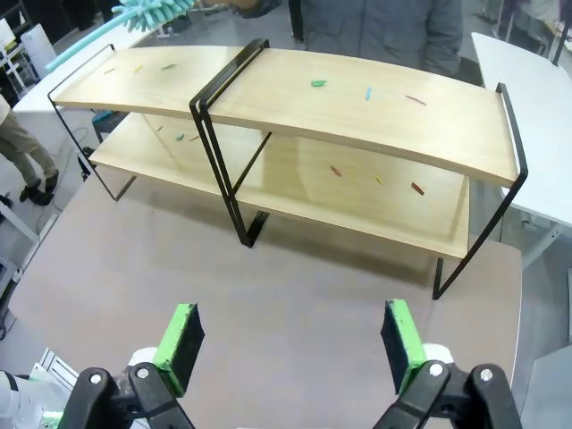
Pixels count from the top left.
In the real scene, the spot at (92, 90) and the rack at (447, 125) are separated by 0.597 meters, point to point.
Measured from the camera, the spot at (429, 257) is 0.617 meters away.
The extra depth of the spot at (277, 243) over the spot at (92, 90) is 0.173 meters.
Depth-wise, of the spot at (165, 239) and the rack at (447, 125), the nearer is the rack at (447, 125).
